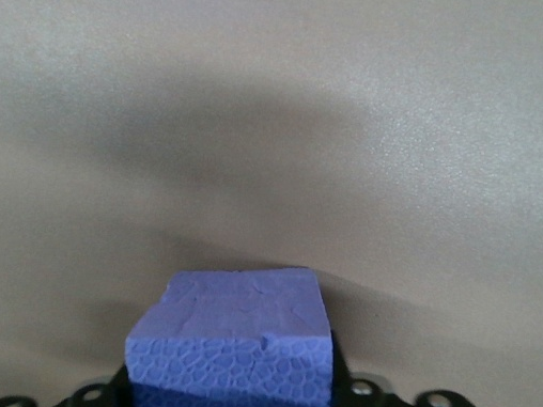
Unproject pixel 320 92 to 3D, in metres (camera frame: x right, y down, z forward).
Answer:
(0.018, -0.042, 0.155)

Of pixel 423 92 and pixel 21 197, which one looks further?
pixel 21 197

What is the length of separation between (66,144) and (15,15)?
0.055 meters

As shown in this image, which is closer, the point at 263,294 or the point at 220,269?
the point at 263,294

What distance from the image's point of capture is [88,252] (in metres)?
0.177

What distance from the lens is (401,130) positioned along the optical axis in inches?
6.07

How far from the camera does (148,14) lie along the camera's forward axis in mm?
158

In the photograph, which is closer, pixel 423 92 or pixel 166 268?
pixel 423 92

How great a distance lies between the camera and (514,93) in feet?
0.485

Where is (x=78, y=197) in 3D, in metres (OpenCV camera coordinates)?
(-0.081, -0.003, 0.173)

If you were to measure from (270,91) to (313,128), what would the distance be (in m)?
0.022

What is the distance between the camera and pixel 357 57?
0.152 m

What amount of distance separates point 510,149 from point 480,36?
0.137 feet

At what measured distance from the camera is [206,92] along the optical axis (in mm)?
160

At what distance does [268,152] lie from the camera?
16.1 cm

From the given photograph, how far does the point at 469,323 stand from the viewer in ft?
0.534

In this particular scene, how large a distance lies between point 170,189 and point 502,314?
0.140 metres

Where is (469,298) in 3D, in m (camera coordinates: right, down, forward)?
(0.077, 0.037, 0.161)

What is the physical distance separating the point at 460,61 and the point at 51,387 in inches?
8.73

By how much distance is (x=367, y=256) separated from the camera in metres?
0.163

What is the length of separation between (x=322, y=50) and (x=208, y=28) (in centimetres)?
4.4
